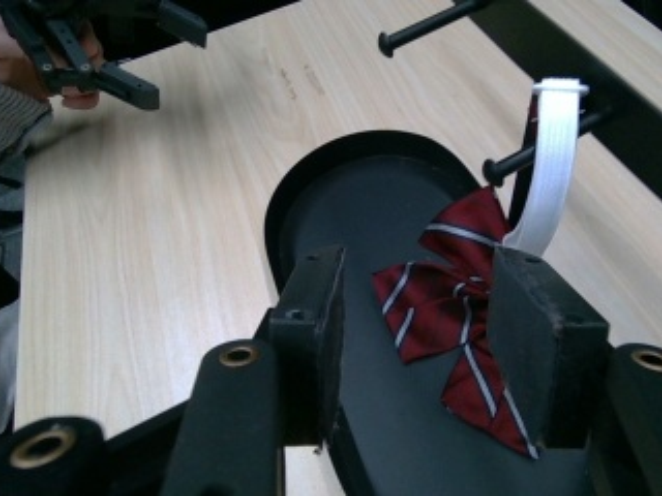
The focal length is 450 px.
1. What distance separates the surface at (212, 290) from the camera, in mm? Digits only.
343
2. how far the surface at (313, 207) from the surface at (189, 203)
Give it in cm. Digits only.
11.1
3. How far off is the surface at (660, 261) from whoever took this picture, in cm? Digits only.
28.1
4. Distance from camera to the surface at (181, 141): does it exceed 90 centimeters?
No.
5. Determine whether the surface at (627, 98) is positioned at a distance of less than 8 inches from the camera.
Yes.
